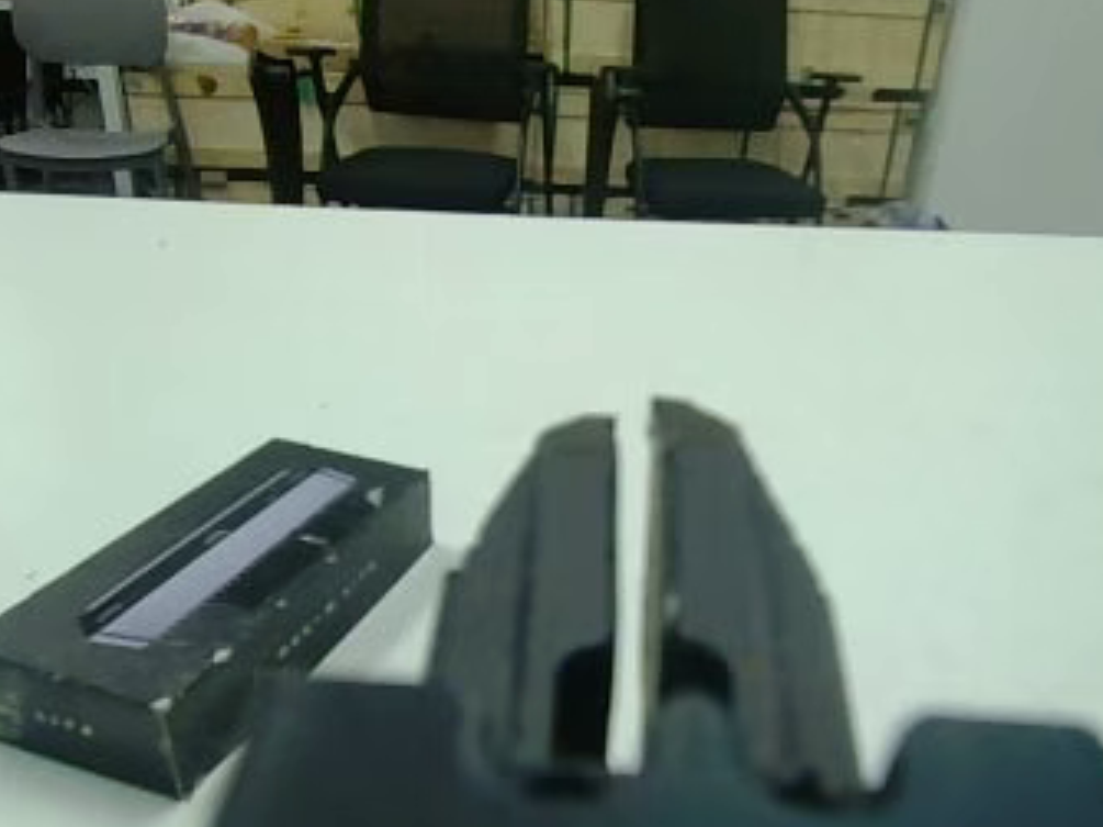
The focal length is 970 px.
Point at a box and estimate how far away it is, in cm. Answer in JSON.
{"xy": [123, 670], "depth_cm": 19.9}
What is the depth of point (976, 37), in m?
2.033
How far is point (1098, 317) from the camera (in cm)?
51.5
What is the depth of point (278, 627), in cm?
22.4
